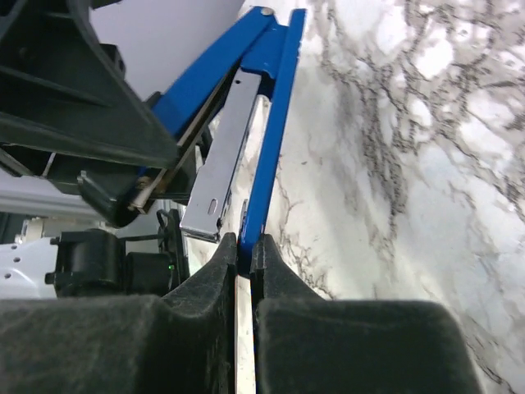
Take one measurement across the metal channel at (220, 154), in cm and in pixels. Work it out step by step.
True span: about 1.5 cm
Edge pixels: (209, 151), (240, 160)
Span in pixels = sqrt((240 - 209)^2 + (160 - 151)^2) = 32 px
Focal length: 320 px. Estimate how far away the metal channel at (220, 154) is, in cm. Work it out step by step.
Distance from the camera = focal length * true span / span in pixels = 320 * 1.5 / 32 = 15.0 cm
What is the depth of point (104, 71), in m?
0.147
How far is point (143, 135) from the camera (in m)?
0.138
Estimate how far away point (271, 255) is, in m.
0.111
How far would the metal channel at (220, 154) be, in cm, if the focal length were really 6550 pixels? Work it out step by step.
Distance from the camera = focal length * true span / span in pixels = 6550 * 1.5 / 32 = 307.0 cm
